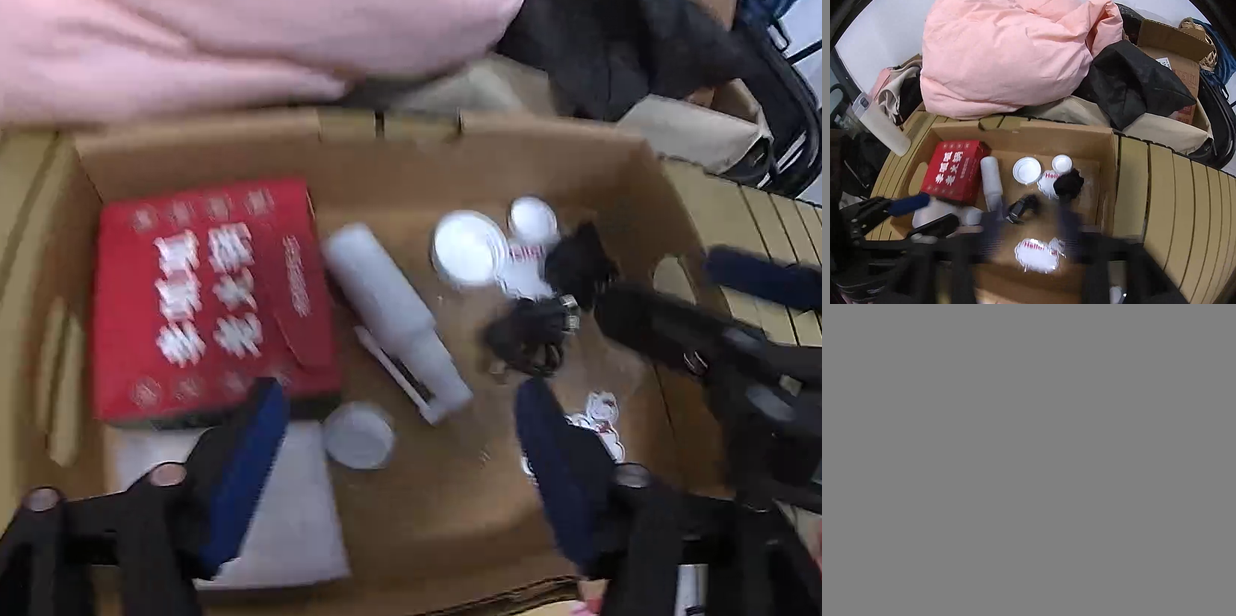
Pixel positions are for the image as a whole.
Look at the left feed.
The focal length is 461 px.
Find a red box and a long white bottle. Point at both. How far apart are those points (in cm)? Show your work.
Red box: at (215, 300), depth ≈ 18.6 cm
Long white bottle: at (393, 314), depth ≈ 20.5 cm
Offset across the image ≈ 7.7 cm
Depth offset = 20.5 - 18.6 = 1.9 cm
Total distance = √(offset across the image² + depth offset²) = √(7.7² + 1.9²) = 7.9 cm
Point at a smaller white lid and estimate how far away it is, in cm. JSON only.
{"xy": [359, 433], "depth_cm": 20.0}
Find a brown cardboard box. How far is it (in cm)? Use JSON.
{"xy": [589, 164], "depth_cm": 25.3}
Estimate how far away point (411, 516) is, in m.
0.186
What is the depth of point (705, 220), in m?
0.318
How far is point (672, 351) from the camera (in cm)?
11.7
